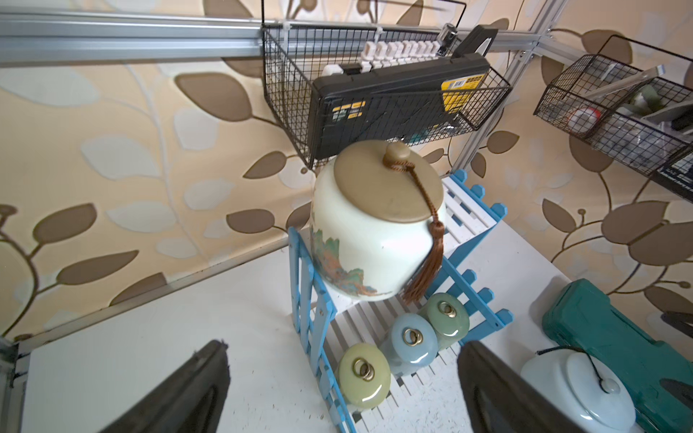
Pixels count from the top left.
Report fingertip-to-sage green canister at 444,311 range. Tell me briefly. roughly 39.2 centimeters
